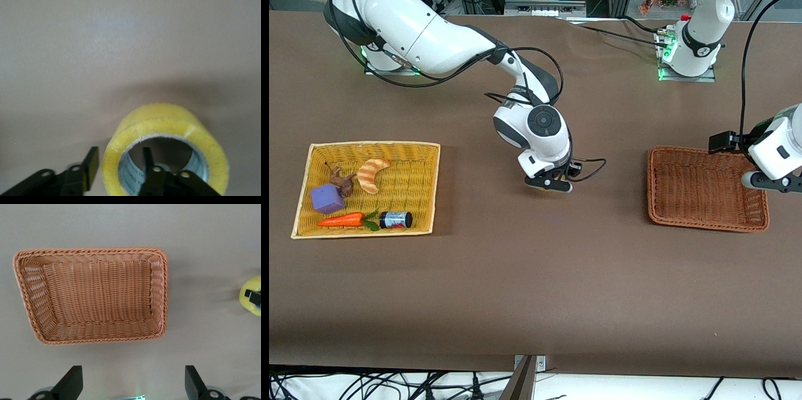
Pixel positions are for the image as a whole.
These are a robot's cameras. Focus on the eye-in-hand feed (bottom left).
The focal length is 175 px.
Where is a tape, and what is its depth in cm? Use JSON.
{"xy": [246, 301], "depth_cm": 49.8}
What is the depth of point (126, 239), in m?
0.430
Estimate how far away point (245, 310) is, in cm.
54.0
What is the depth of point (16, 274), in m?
0.376
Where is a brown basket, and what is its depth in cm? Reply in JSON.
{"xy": [164, 297], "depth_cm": 43.3}
